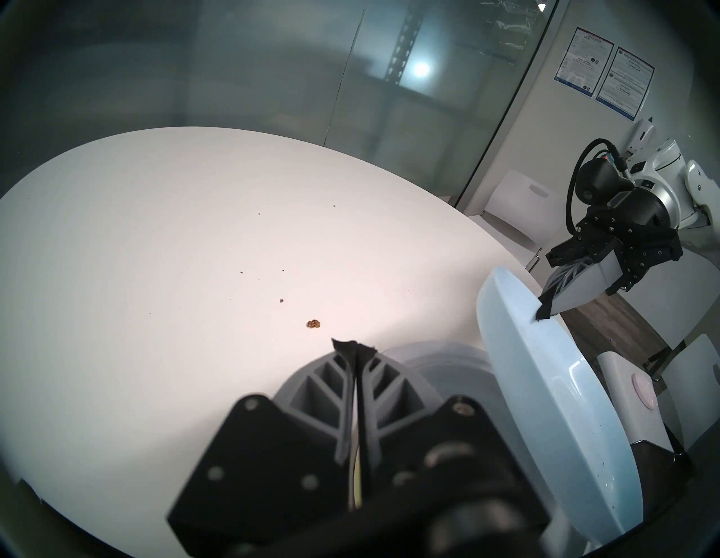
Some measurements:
<question>The spot at pixel column 163, row 362 from the brown crumb at column 313, row 324, distance? In cm, please. A rough figure will do. Write numbers in words.</question>
<answer>Thirteen centimetres</answer>
<question>The spot at pixel column 475, row 429 from the spot at pixel column 587, row 336, distance? In cm, please. A rough figure will do. Write numbers in words.</question>
<answer>Two hundred seventy-five centimetres</answer>
<question>The spot at pixel column 162, row 365 from the spot at pixel column 402, row 341, distance? In cm, please. A rough figure will do. Write numbers in words.</question>
<answer>Twenty-one centimetres</answer>
<question>The spot at pixel column 312, row 148 from the spot at pixel column 611, row 311, distance? In cm, please. A rough figure will do. Write numbers in words.</question>
<answer>Three hundred twenty centimetres</answer>
<question>What is the depth value of the spot at pixel column 163, row 362? In cm, please. A rough figure will do. Write numbers in words.</question>
<answer>Eighteen centimetres</answer>
<question>Does the camera see the spot at pixel column 587, row 336 from a shorter distance than the brown crumb at column 313, row 324?</question>
<answer>Nope</answer>
<question>More than 500 centimetres between the camera and the spot at pixel column 611, row 311?</question>
<answer>Nope</answer>
